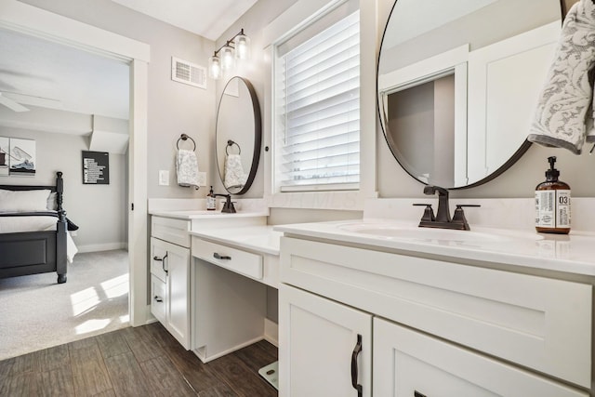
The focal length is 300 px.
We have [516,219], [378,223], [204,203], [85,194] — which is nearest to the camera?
[516,219]

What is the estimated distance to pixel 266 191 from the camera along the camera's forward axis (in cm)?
205

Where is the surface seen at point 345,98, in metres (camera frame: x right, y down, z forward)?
(0.26, -0.55, 1.62)

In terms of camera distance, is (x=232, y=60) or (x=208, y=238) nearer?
(x=208, y=238)

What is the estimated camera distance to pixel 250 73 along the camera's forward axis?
2.26 metres

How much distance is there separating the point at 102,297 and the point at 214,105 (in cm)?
218

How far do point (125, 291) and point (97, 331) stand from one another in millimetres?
1028

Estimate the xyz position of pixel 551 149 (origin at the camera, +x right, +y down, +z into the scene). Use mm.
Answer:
(803, -156, 932)

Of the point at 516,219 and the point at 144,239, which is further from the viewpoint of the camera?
the point at 144,239

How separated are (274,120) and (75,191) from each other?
495 centimetres

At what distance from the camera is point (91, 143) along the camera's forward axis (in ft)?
17.3

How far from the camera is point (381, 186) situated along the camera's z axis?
1.40 m

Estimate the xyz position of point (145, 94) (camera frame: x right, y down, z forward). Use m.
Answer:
(-1.19, -0.81, 2.31)

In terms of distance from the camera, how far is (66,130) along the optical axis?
491cm

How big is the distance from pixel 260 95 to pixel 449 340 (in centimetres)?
194

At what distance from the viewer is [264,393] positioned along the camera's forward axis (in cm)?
148

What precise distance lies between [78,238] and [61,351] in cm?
412

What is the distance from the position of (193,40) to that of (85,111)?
3333 millimetres

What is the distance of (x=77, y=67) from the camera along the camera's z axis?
325 centimetres

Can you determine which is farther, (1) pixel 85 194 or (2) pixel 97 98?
(1) pixel 85 194

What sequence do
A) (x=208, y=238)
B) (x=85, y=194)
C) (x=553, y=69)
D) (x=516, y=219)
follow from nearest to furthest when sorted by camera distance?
(x=553, y=69)
(x=516, y=219)
(x=208, y=238)
(x=85, y=194)

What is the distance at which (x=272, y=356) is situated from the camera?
184cm

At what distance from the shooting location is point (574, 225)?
0.87 meters
